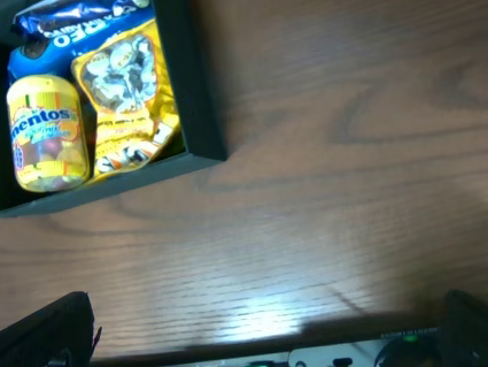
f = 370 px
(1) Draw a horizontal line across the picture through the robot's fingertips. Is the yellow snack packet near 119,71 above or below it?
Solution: Above.
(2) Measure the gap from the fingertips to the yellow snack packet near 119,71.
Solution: 29.0 centimeters.
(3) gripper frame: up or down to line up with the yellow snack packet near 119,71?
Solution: Up.
